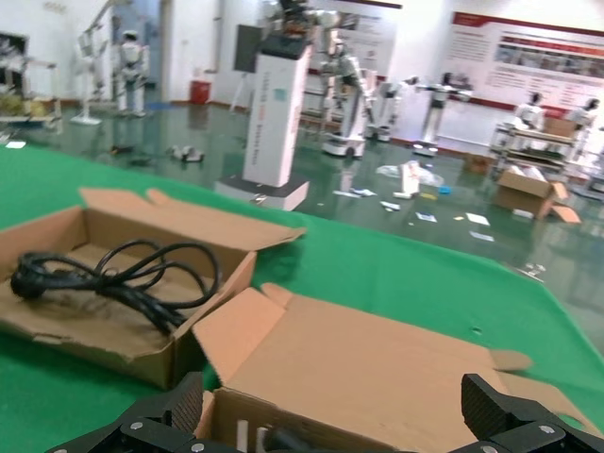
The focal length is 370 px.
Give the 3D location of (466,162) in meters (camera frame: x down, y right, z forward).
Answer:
(-1.125, 2.779, 6.294)

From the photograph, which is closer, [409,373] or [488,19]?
[409,373]

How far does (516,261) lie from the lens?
292.2 cm

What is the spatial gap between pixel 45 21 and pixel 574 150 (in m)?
7.576

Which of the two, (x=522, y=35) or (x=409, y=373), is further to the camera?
(x=522, y=35)

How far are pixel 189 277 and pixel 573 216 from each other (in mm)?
5326

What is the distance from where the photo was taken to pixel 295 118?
2578 mm

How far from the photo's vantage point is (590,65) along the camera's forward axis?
5645 millimetres

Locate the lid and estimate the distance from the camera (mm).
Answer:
(377, 359), 348 mm

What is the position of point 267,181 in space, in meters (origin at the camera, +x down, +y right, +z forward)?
(-0.330, -0.257, 2.610)

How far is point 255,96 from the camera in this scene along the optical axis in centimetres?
242.8

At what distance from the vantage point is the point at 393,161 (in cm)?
578.0

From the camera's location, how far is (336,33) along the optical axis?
102.53 inches

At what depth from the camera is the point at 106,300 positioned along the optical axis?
0.397m

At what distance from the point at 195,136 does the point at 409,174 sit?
289.3 cm

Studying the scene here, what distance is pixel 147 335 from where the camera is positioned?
35.9cm

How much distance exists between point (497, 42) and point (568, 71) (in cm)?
117.8

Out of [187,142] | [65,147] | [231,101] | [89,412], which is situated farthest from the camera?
[231,101]
